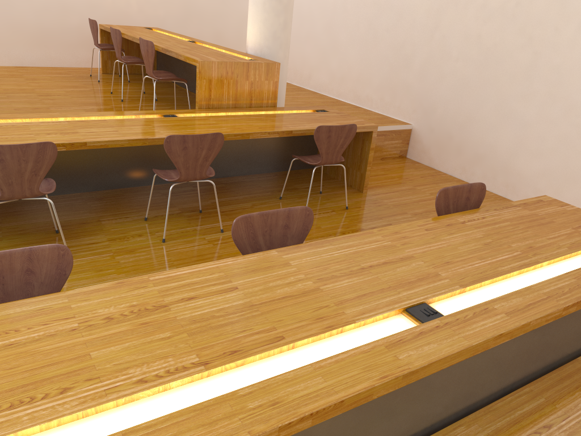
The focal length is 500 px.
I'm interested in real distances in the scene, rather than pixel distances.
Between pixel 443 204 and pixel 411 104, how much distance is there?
3.23 meters

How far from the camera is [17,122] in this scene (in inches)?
126

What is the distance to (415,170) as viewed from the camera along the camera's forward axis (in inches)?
206

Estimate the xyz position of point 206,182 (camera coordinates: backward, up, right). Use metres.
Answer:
(-4.29, 0.30, -0.72)

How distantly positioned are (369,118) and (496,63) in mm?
1455

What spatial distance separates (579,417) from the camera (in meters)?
1.70

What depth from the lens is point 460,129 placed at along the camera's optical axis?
16.5ft

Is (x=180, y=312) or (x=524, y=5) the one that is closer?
(x=180, y=312)

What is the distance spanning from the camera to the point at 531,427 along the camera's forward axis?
1.64 metres

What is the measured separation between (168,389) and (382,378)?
55 cm

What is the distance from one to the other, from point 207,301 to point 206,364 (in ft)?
0.96

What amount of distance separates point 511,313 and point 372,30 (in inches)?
192

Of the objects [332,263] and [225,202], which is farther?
[225,202]

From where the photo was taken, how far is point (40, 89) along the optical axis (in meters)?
5.32

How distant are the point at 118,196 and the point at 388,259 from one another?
8.31 feet

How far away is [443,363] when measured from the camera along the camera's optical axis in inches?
56.6

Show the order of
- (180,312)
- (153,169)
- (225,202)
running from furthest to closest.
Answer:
(225,202)
(153,169)
(180,312)

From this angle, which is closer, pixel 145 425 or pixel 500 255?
pixel 145 425

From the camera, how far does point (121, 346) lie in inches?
52.5

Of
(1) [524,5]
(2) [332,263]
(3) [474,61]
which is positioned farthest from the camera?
(3) [474,61]

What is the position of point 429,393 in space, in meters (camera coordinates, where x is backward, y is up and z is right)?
(-1.49, -0.52, 0.41)

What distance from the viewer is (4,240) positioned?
3.02 metres

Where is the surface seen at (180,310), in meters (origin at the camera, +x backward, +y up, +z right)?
(-1.51, -0.28, -0.33)
